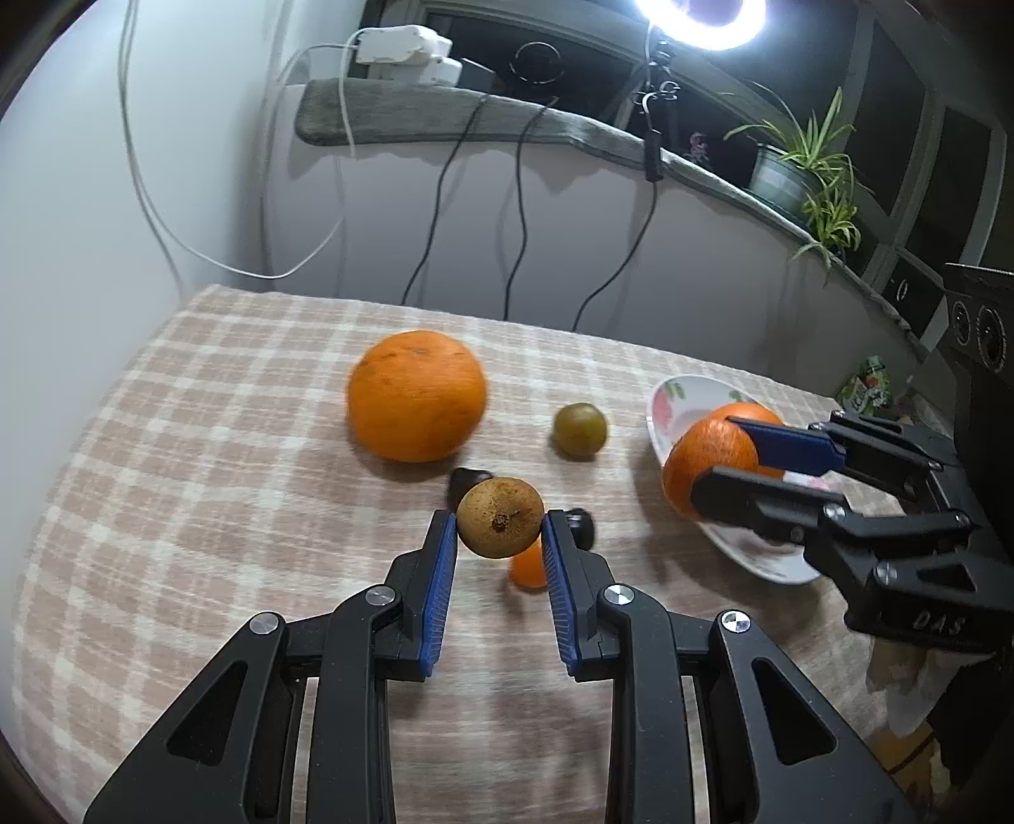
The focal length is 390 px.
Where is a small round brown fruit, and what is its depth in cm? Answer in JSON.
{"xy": [501, 510], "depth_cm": 11.4}
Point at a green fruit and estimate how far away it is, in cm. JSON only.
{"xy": [578, 424], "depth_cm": 21.9}
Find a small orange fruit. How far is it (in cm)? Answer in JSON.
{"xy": [713, 442], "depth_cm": 12.0}
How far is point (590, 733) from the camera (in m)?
0.12
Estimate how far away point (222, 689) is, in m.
0.04
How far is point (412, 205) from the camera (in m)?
0.40
